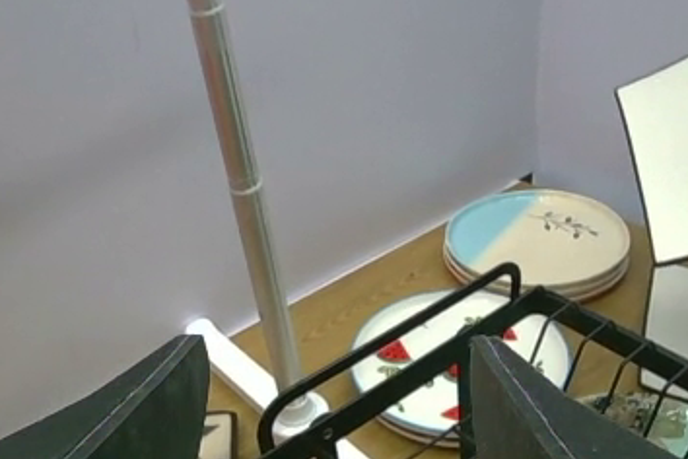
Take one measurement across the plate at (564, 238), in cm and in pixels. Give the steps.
Actual size ≈ 20.6 cm
Edge pixels: (446, 238), (628, 238)
Size in the image = 628 - 446 = 182 px
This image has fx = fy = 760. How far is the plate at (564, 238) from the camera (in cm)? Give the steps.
Distance = focal length × actual size / size in the image = 760 × 20.6 / 182 = 86.0 cm
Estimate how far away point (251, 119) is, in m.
0.750
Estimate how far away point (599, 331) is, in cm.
39.1
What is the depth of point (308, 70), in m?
0.773
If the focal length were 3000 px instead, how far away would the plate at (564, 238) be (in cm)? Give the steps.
Distance = focal length × actual size / size in the image = 3000 × 20.6 / 182 = 339.6 cm
